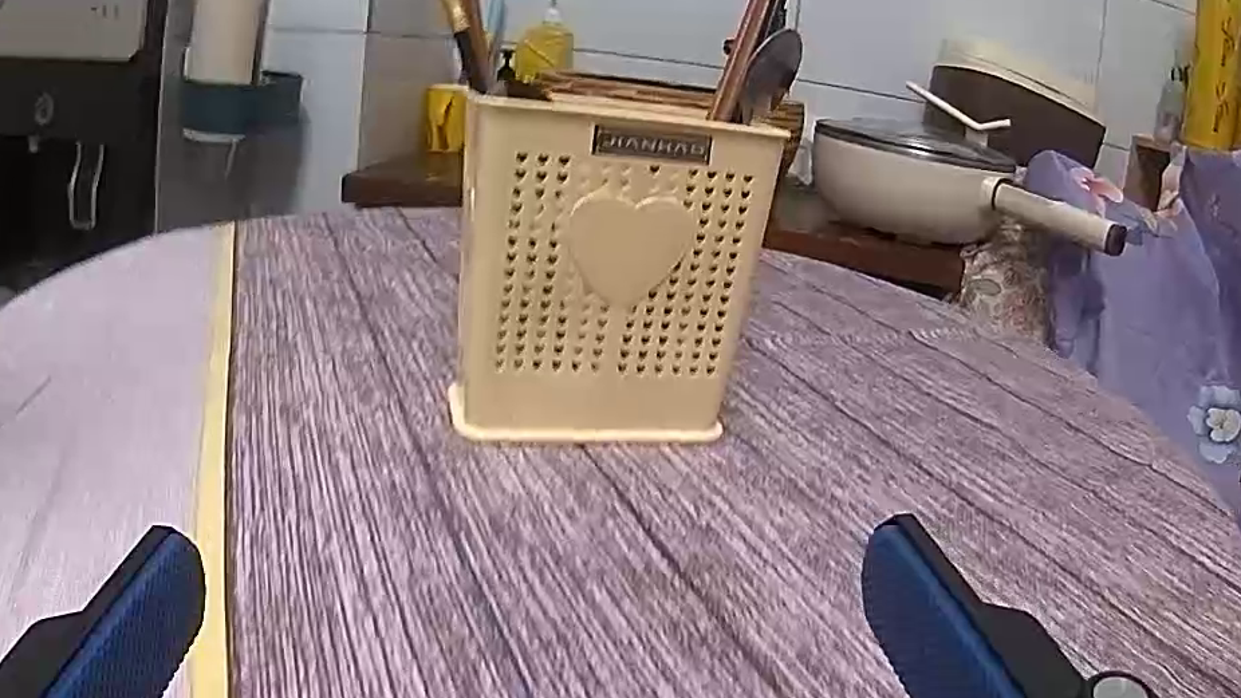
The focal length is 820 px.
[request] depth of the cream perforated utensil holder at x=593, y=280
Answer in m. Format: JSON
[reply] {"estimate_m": 0.357}
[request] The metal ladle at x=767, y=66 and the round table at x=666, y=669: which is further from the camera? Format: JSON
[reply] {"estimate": "metal ladle"}
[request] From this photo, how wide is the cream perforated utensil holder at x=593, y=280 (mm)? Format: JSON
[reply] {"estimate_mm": 132}
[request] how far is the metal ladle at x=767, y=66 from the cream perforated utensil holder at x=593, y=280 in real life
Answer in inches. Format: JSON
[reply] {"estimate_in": 6.2}
